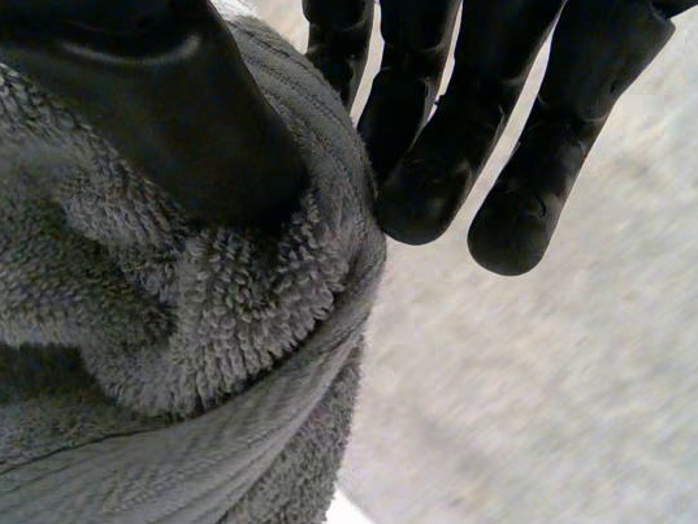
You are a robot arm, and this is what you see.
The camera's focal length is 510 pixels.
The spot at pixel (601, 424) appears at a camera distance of 61.2cm.
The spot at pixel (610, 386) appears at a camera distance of 60.9cm.
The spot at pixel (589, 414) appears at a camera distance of 61.5cm.
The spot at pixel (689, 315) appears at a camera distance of 58.8cm.
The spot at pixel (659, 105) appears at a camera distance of 59.8cm.
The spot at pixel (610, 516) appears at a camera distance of 60.8cm.
